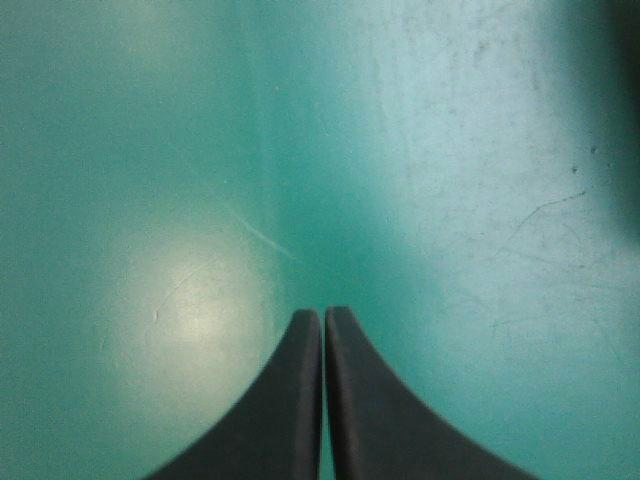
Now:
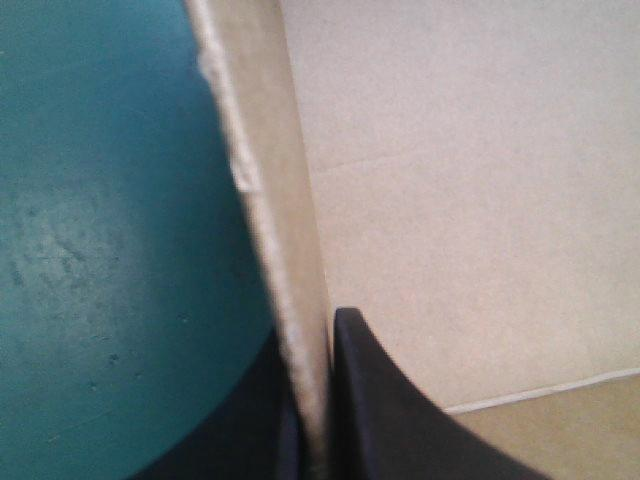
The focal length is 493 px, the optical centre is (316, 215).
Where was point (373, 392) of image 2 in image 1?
on the gripper
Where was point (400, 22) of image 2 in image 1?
out of view
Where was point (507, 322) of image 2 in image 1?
out of view
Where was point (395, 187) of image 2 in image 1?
out of view
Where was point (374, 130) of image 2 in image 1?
out of view
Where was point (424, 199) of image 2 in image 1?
out of view
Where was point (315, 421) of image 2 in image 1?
moved
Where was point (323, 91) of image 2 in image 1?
out of view
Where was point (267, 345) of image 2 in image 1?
on the gripper
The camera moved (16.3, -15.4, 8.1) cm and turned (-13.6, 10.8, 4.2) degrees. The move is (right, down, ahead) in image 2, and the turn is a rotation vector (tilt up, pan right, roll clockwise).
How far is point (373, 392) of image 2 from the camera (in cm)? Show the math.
Same point in image 1: it moves with the camera, so can't triangulate
Depth by eye ≈ 8.0 cm
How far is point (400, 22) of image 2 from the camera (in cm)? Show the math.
Same point in image 1: out of view, so can't triangulate
Depth by eye ≈ 16.3 cm
